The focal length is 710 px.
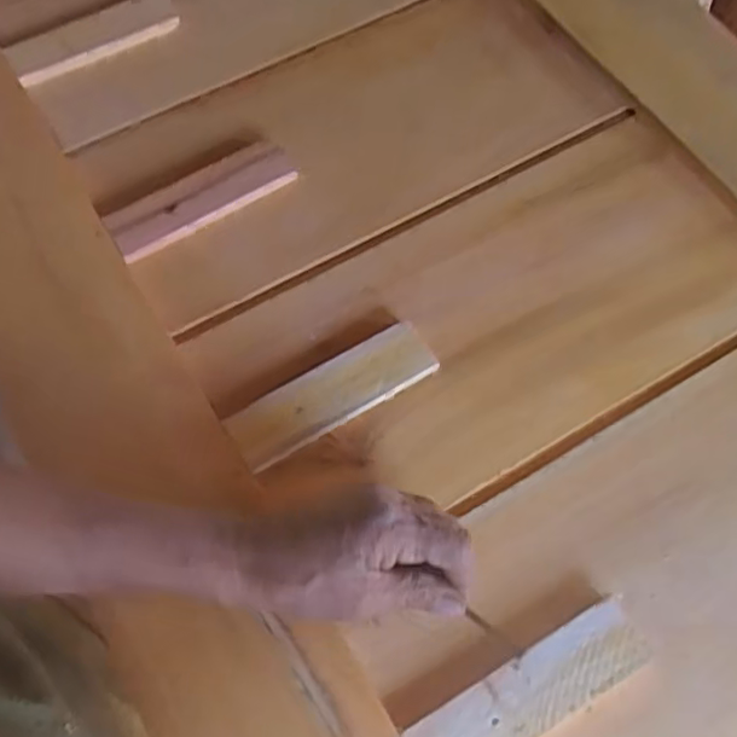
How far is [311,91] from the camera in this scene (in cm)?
60.1

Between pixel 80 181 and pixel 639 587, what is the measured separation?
514mm

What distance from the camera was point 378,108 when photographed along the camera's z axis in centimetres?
58.5

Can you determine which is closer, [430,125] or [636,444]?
[636,444]

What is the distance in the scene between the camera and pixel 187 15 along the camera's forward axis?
0.68 metres

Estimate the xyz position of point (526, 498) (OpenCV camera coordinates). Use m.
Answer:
(0.106, 0.088, 0.483)

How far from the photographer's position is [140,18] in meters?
0.63

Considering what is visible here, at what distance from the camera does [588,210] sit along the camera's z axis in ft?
1.91

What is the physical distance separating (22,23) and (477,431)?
1.812ft

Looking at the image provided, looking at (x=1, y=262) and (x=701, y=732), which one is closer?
(x=701, y=732)

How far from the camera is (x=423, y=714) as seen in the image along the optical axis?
414mm

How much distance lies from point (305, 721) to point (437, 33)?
594 mm

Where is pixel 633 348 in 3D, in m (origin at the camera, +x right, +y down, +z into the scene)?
(0.195, -0.014, 0.537)

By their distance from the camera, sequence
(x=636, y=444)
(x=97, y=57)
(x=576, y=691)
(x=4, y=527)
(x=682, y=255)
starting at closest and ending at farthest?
(x=4, y=527)
(x=576, y=691)
(x=636, y=444)
(x=682, y=255)
(x=97, y=57)

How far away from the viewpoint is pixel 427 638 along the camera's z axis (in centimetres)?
44.1

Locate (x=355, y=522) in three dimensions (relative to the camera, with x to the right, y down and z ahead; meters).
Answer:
(-0.008, 0.087, 0.396)

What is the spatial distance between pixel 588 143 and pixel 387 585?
1.380 feet

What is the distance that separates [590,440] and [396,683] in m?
0.21

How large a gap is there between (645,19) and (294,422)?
1.669ft

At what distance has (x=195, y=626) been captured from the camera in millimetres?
421

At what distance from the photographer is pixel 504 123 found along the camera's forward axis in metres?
0.61

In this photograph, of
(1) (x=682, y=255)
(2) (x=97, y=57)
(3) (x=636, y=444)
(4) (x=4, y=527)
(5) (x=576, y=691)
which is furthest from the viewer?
(2) (x=97, y=57)

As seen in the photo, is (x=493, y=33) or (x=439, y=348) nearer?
(x=439, y=348)
